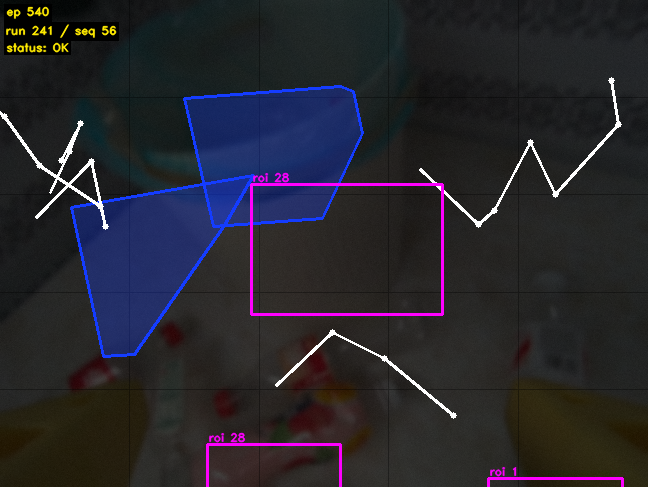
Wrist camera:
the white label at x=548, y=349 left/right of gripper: right
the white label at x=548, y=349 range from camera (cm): 36.2
